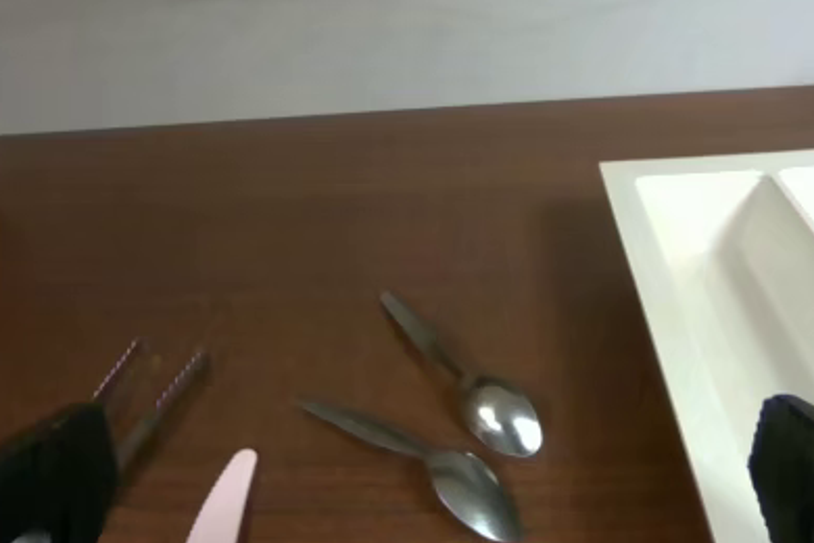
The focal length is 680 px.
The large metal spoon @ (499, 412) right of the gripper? yes
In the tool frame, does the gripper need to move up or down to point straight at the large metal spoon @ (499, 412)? down
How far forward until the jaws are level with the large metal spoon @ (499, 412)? approx. 15.4cm
